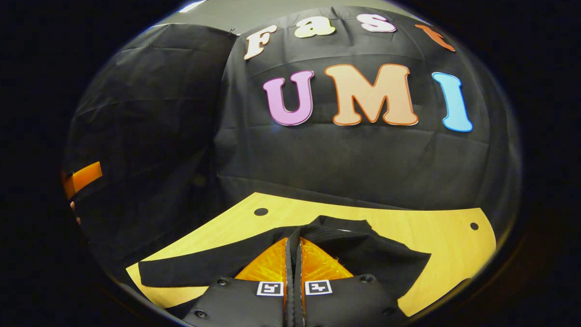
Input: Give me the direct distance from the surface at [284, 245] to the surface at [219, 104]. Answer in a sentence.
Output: It comes to 110.8 cm.
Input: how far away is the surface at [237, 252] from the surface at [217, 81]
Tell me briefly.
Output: About 112.4 cm.
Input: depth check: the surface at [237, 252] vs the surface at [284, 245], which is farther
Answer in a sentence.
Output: The surface at [237, 252] is the farther one.
